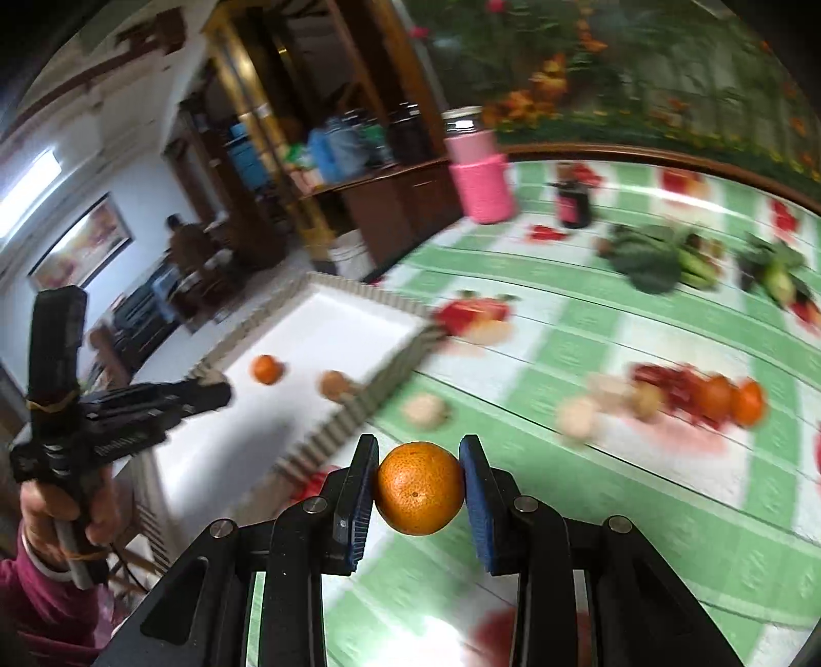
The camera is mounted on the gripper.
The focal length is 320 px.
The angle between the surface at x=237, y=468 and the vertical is 87 deg.
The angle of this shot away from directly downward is 54 deg.
